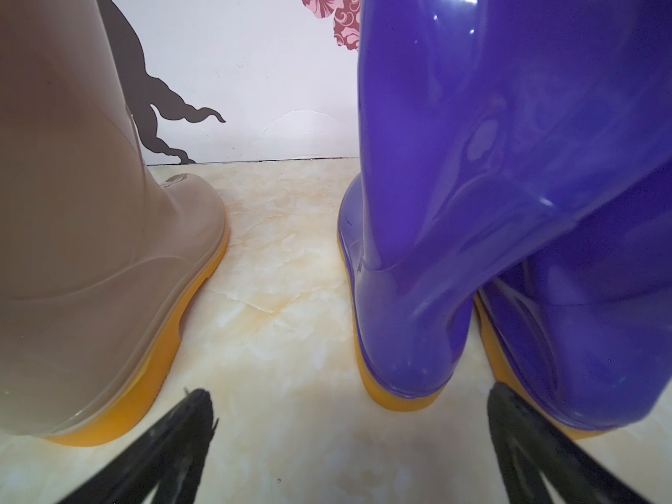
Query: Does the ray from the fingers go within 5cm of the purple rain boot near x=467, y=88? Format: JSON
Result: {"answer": false}
